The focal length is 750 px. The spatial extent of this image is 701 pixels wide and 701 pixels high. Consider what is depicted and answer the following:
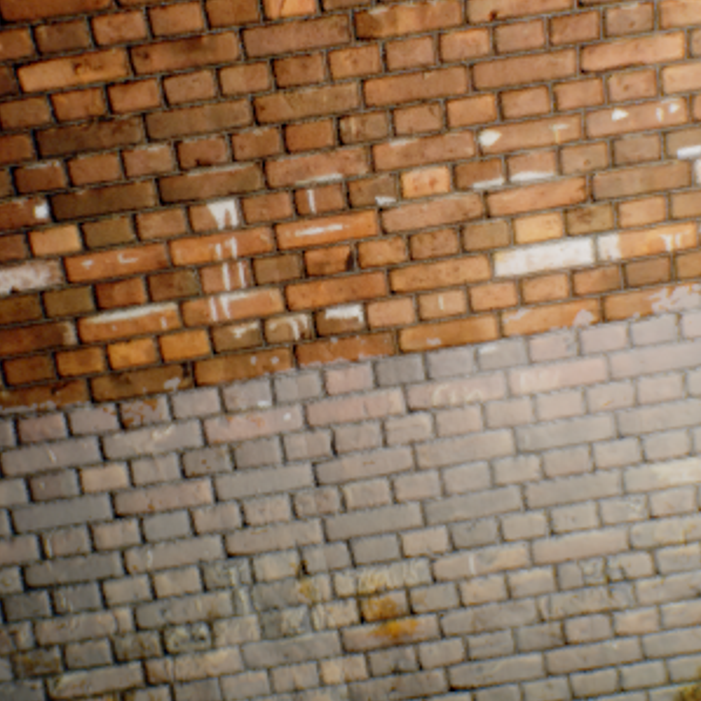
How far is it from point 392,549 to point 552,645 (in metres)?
0.60

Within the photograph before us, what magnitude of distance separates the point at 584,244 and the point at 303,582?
135 centimetres

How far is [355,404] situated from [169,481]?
61 centimetres

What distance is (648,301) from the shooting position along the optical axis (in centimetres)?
230

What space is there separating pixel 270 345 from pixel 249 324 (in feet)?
0.30

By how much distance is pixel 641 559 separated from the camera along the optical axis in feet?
8.28

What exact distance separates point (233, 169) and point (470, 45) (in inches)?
29.9

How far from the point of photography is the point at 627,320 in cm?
232

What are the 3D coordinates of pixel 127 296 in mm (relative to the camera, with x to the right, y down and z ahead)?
(-660, -171, 2203)

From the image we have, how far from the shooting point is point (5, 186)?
6.79 feet

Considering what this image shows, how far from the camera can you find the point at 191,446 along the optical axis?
7.71 ft

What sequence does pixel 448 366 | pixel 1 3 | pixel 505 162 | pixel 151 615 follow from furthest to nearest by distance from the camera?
1. pixel 151 615
2. pixel 448 366
3. pixel 505 162
4. pixel 1 3

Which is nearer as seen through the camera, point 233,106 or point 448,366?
point 233,106

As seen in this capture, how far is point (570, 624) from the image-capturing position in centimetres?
256

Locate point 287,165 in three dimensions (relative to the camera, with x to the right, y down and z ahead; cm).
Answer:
(-18, -54, 210)

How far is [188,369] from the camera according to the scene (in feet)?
7.48

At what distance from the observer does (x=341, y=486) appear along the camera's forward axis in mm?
2409

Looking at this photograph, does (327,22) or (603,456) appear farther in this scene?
(603,456)

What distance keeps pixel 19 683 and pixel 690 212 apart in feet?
8.28

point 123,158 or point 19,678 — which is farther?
point 19,678

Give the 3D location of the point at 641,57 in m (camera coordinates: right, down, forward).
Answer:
(0.83, -0.84, 2.06)

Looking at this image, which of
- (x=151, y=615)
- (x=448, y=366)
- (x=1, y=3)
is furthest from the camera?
(x=151, y=615)

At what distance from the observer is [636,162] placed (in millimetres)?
2172
